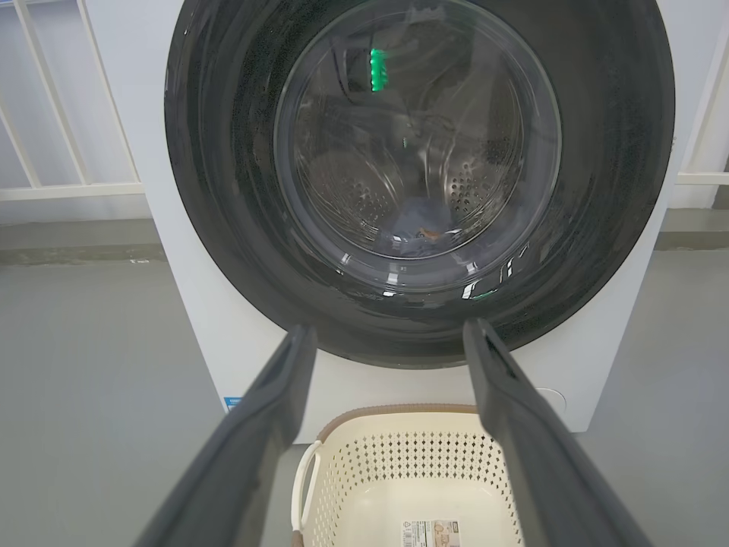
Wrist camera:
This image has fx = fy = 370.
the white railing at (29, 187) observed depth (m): 1.152
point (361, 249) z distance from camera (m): 0.443
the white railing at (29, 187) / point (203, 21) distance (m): 1.215
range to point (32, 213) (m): 1.251
